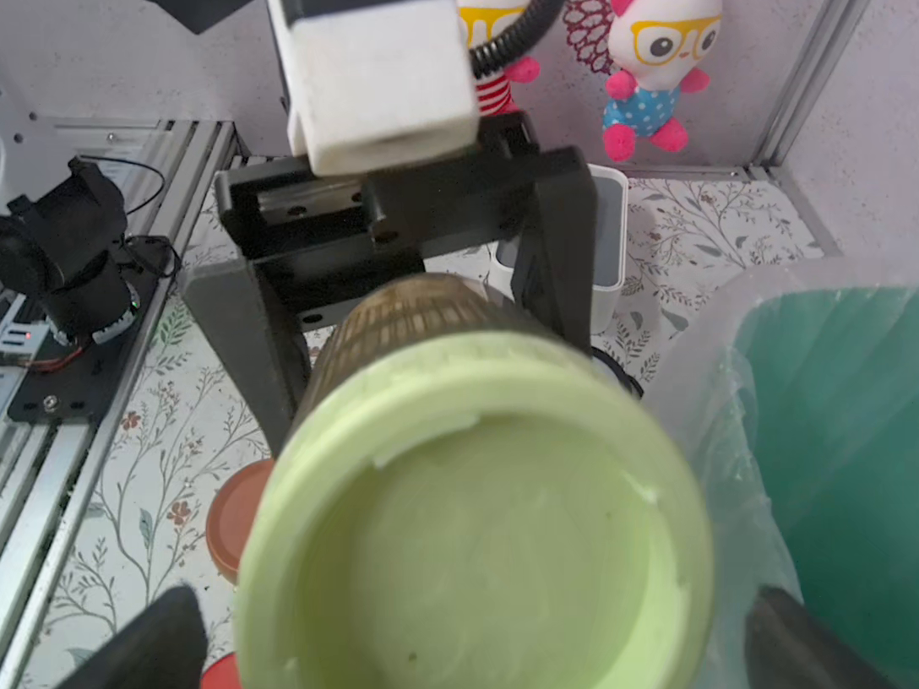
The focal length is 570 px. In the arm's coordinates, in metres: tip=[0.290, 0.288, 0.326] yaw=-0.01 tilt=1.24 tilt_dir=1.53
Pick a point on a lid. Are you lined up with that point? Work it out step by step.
Lid: at (481, 595)
Spot straight below the gripper: (480, 624)
Offset right in the image: about -0.001 m
Offset up in the image: about -0.001 m
Image right, in the arm's axes = (cos(yaw), sin(yaw)) = (cos(-0.01), sin(-0.01)) = (1.000, -0.010)
Image up, in the arm's axes = (-sin(yaw), cos(yaw)) = (0.010, 1.000)
Move = offset right * image right + offset up * image up = -0.001 * (1.000, -0.010) + (-0.001) * (0.010, 1.000) = (-0.001, -0.001) m
New position = tip + move = (0.290, 0.288) + (-0.001, -0.001) = (0.289, 0.287) m
Length of the move = sqrt((-0.001)^2 + (-0.001)^2) = 0.001 m
Lined up (within 0.02 m)? 0.001 < 0.02, so yes
